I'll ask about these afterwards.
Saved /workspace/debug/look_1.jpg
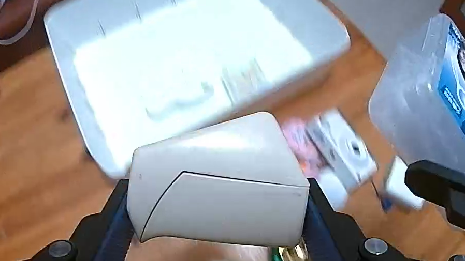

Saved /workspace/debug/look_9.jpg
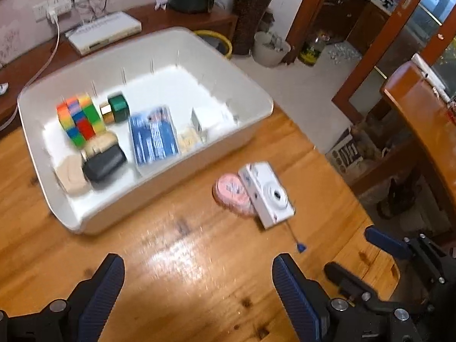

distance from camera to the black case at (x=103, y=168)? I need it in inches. 10.6 inches
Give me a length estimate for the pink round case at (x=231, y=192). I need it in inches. 2.2 inches
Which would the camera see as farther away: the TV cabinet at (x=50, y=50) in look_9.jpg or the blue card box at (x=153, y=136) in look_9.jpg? the TV cabinet
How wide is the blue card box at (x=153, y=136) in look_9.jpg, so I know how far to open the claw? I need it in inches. 2.0 inches
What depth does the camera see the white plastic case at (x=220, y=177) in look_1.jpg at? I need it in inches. 4.1 inches
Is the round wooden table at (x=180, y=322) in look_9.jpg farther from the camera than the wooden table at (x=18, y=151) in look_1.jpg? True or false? false
